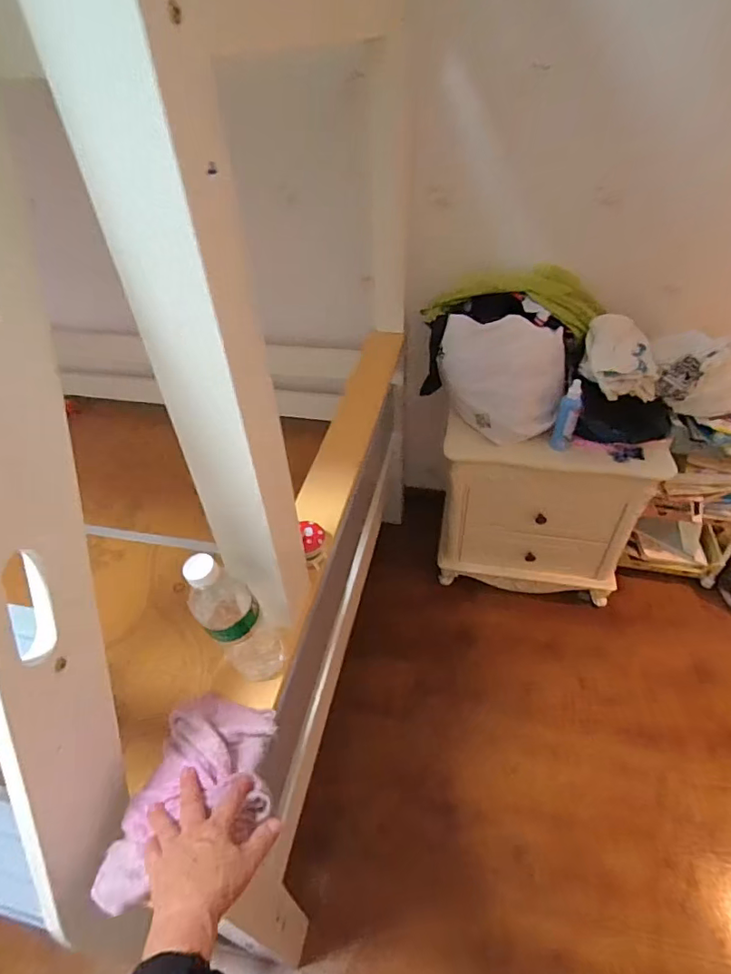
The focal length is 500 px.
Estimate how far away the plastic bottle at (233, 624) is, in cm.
58.3
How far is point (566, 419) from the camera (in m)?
1.159
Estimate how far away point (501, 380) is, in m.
1.141
